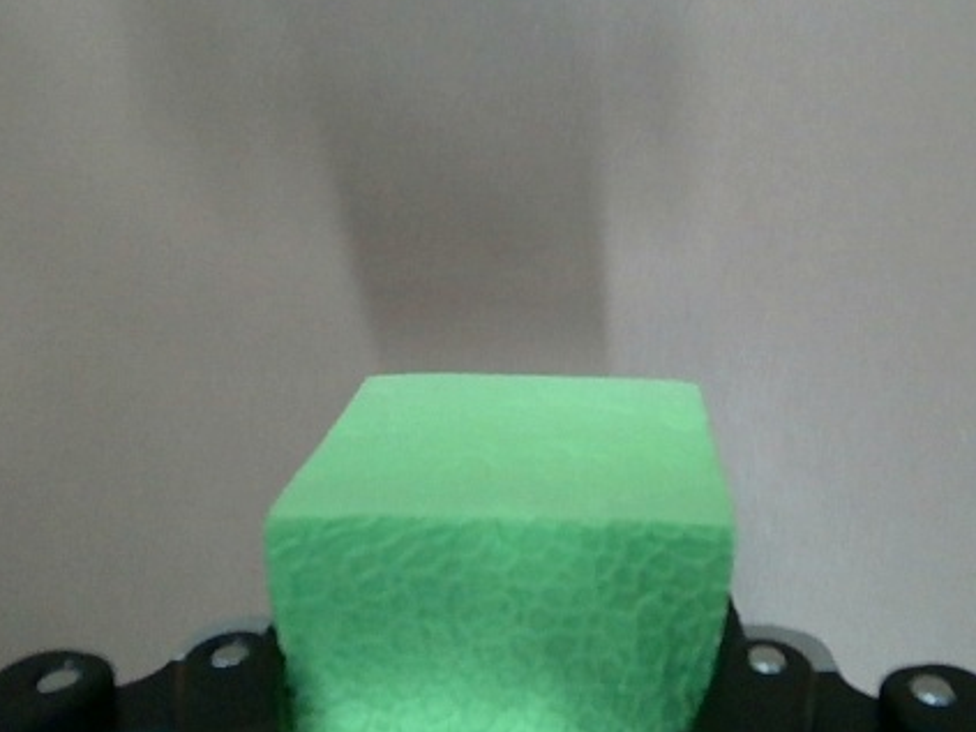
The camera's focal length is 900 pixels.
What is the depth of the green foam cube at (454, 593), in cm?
11.4
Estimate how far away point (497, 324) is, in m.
0.25
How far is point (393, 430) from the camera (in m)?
0.13
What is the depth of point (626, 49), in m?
0.24
